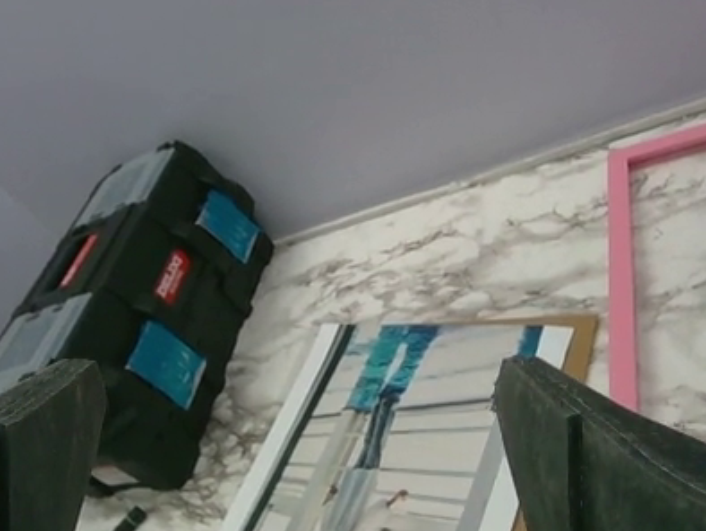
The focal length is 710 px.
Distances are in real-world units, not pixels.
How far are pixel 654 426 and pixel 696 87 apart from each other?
0.751 m

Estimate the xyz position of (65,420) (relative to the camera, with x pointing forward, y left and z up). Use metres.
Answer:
(0.126, 0.053, -0.028)

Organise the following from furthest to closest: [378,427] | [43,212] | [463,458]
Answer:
[43,212] → [378,427] → [463,458]

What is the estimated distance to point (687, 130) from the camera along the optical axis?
0.732 meters

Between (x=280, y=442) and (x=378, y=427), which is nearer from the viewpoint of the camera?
(x=378, y=427)

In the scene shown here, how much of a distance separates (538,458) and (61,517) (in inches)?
3.38

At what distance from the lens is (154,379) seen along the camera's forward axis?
724mm

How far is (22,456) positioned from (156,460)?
2.204 feet

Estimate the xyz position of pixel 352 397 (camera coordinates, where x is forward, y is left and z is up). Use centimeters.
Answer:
(71.8, 0.2, -13.5)

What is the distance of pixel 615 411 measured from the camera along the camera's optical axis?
10.8cm

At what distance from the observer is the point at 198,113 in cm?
89.1

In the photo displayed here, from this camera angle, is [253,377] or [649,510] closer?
[649,510]

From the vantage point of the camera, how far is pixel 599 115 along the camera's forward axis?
79.7 cm

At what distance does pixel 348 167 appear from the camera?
91.3 centimetres

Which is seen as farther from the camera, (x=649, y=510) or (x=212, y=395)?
(x=212, y=395)

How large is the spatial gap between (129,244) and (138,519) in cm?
30.5

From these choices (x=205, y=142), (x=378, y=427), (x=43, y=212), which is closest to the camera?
(x=378, y=427)

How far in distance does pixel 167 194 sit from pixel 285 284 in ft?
0.637

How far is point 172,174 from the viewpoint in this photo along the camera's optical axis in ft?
2.869

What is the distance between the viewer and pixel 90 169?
99.9 cm

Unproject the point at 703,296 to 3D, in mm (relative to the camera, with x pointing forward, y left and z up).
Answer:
(587, -289, -26)

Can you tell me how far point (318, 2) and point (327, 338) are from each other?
0.368 metres

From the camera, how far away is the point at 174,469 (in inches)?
29.69
